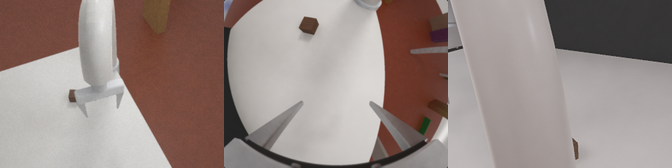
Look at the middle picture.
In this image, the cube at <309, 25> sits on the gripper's left.
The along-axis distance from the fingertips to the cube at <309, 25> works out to 80mm.
